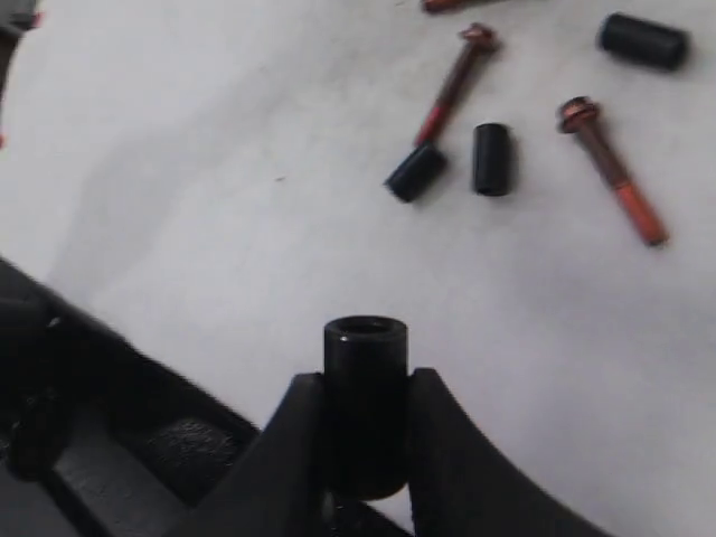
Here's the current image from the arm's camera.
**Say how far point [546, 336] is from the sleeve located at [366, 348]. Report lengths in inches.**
Estimated: 6.7 inches.

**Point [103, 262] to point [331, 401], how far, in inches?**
16.6 inches or so.

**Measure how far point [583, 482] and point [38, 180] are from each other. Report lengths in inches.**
It comes to 22.3 inches.

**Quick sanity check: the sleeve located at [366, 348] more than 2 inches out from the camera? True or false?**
true

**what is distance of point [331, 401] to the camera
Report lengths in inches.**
Estimated at 4.2 inches.

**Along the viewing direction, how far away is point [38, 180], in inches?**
22.3 inches from the camera.

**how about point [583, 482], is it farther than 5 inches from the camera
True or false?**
true

